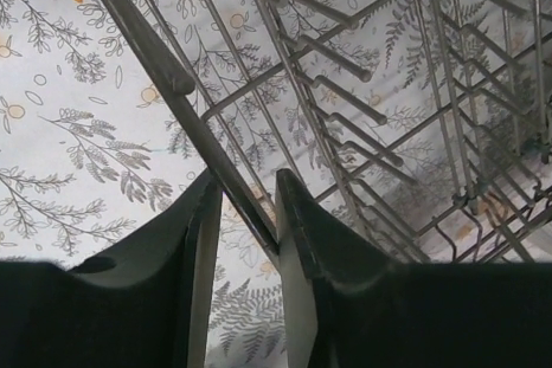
I need to know whether the dish rack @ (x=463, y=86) is less than 0.4 m from the hand's fingertips. Write 1 for yes and 0 for no. 1
